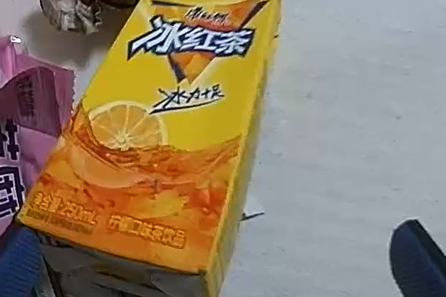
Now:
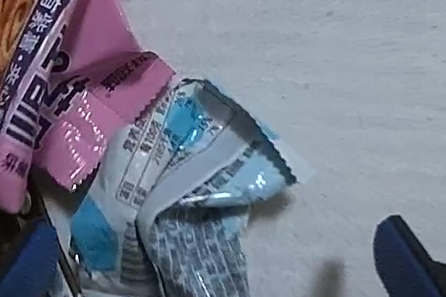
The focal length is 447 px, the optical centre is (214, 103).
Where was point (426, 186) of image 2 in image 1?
[369, 252]
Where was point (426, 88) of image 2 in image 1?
[381, 169]
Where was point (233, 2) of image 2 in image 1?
hidden
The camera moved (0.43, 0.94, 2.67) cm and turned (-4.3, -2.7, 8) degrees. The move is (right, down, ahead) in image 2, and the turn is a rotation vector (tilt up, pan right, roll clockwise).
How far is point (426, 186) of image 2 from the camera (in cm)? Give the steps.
Match in image 1: (369, 252)
Lens distortion: too large to triangulate
Estimated depth: about 14.2 cm
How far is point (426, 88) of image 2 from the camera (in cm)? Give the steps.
Match in image 1: (381, 169)
Lens distortion: too large to triangulate
Estimated depth: about 15.2 cm
